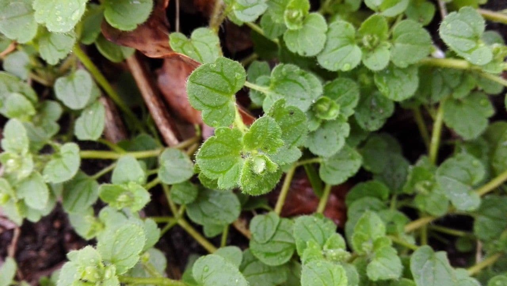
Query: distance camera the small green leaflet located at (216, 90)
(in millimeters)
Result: About 97 mm from the camera.
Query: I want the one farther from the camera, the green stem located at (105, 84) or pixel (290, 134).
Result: The green stem located at (105, 84) is further away.
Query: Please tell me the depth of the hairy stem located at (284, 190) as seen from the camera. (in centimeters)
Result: Approximately 12.0 cm.
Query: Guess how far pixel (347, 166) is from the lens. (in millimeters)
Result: Maybe 115 mm.
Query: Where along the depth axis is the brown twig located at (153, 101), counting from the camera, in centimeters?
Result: The depth is 12.3 cm.
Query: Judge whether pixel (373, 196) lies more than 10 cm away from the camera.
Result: yep
